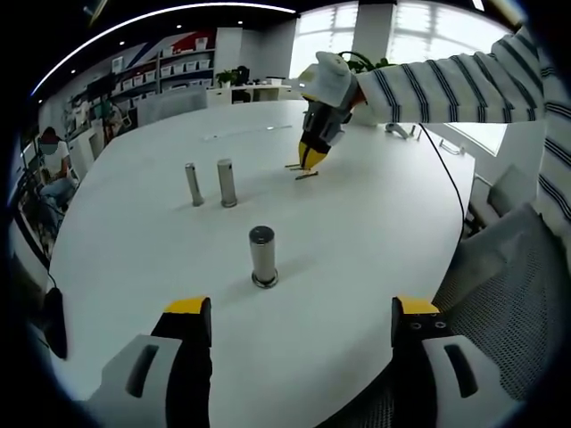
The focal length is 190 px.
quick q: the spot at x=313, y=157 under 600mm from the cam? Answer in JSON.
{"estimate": true}
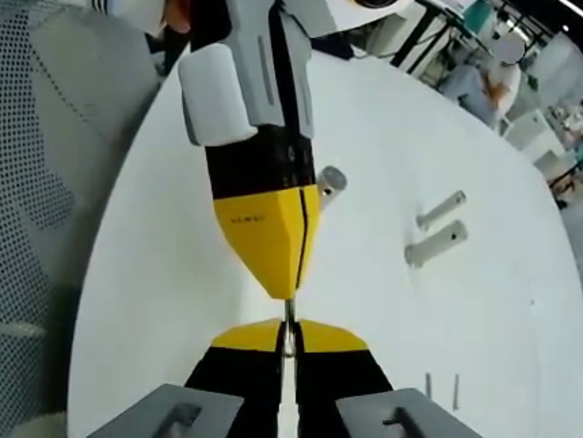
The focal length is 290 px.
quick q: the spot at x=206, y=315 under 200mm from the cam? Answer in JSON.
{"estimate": true}
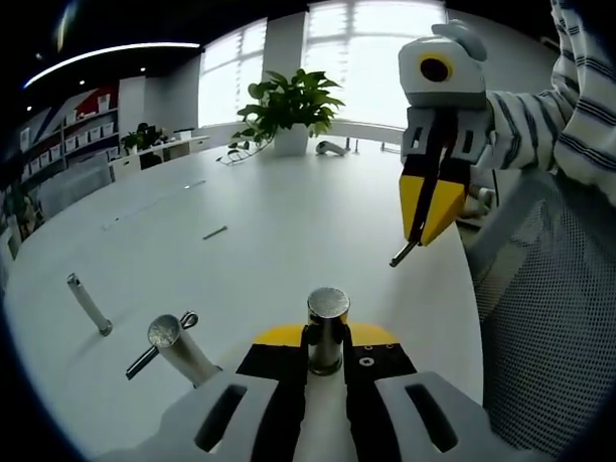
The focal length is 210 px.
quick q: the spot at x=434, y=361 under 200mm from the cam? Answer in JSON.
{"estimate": true}
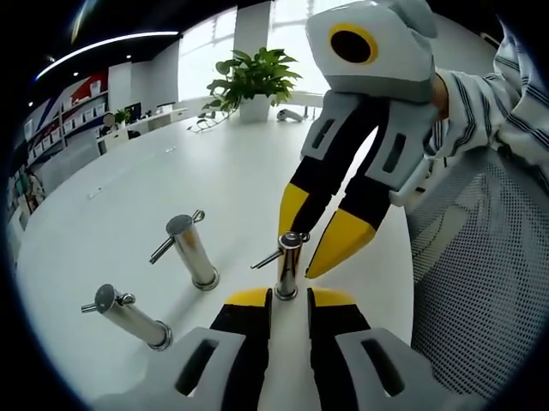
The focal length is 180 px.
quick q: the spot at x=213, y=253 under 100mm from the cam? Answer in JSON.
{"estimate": false}
